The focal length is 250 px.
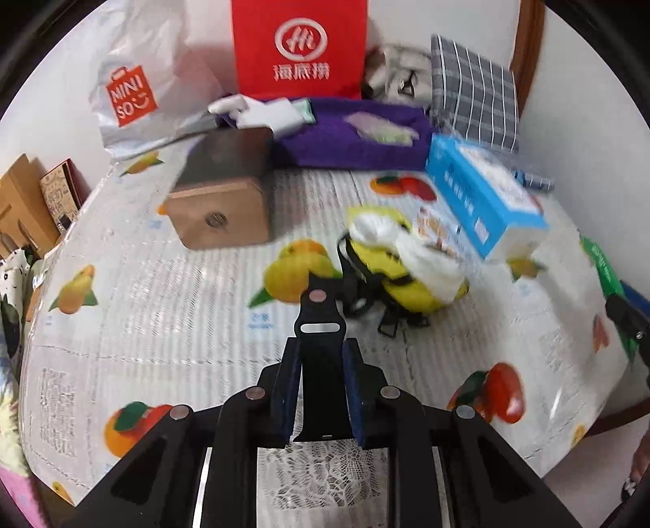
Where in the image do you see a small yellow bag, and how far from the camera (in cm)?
(390, 268), 16.1 cm

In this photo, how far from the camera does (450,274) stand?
15.3cm

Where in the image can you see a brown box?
[228,191]

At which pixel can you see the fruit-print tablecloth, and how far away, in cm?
[163, 325], 16.2 cm

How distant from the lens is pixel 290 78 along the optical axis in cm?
32.8

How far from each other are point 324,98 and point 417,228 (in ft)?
1.109

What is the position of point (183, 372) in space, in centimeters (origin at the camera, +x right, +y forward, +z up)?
(-9.4, 14.5, -6.2)

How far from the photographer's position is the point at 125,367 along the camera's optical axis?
0.457 ft

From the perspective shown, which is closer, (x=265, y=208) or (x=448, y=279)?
(x=448, y=279)

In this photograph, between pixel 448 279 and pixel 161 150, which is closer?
pixel 448 279

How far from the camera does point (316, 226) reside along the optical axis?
0.737 feet

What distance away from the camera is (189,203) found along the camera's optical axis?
0.162 metres

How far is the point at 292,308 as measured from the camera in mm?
177

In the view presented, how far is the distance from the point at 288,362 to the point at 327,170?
245mm

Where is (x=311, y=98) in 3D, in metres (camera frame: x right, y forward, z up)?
(-0.018, 0.362, 0.331)

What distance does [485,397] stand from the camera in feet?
0.464

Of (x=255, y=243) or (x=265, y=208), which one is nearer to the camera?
(x=265, y=208)

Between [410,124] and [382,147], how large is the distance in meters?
0.167

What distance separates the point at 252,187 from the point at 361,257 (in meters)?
0.092

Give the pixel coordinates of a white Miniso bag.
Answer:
(138, 94)

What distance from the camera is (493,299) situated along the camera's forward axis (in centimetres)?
18.8
